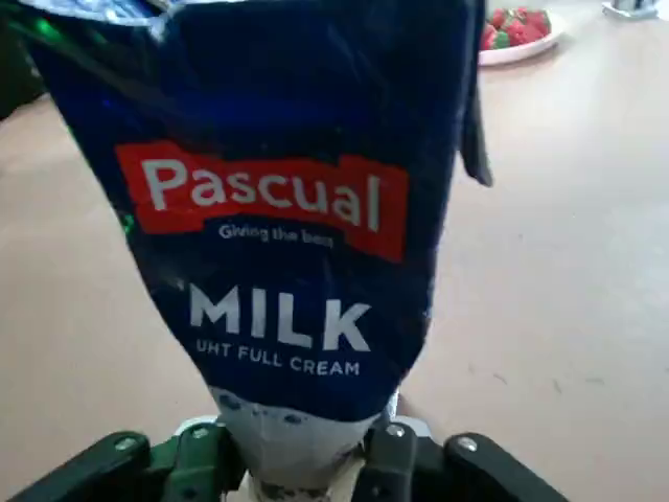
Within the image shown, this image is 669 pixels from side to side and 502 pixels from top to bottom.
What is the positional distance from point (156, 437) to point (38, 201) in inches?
16.70

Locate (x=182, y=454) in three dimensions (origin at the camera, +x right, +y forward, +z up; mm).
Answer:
(-37, 98, -49)

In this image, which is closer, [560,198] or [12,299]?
[560,198]

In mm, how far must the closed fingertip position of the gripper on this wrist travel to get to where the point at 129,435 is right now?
68

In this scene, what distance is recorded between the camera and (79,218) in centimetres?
45.3

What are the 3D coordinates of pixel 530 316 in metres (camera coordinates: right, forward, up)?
(0.118, 0.245, -0.039)

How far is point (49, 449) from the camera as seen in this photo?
242mm

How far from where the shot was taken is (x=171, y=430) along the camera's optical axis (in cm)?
23.6

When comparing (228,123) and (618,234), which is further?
(618,234)

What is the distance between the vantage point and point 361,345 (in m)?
0.08

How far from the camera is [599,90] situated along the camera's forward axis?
1.426 ft

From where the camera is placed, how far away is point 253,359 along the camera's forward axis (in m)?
0.08

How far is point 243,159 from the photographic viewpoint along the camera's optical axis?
62mm

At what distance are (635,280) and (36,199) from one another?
63.6cm

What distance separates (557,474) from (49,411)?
29.9cm

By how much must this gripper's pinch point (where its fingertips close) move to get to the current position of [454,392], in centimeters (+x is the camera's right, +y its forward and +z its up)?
(7.3, 6.4, -2.1)

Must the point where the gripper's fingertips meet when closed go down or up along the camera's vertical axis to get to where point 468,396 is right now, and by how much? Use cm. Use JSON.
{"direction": "down", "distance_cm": 2.3}

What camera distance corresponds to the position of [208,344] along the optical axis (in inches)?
3.19

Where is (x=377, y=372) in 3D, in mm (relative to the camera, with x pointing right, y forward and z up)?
(8, 82, -24)

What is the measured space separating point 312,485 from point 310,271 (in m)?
0.07

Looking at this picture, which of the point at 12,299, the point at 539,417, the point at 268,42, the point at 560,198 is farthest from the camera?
the point at 12,299

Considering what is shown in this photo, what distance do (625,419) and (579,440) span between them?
25 millimetres

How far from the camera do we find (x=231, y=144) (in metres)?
0.06

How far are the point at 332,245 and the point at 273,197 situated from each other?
0.042 feet

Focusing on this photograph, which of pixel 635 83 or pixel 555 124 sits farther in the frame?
pixel 635 83

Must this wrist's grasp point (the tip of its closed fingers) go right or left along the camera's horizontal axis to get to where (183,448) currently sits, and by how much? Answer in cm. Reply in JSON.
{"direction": "left", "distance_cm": 3.0}

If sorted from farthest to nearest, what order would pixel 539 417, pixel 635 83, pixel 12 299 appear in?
pixel 635 83 → pixel 12 299 → pixel 539 417
